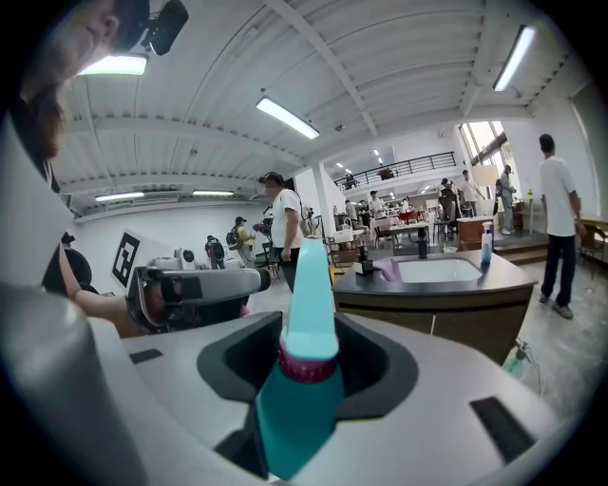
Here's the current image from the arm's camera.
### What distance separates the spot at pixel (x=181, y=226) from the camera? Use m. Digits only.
3.69

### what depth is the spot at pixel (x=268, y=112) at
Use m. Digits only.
1.39

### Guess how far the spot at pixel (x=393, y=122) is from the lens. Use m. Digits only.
2.10

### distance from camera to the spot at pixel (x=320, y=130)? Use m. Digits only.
2.37

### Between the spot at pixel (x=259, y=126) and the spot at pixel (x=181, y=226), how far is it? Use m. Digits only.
3.88

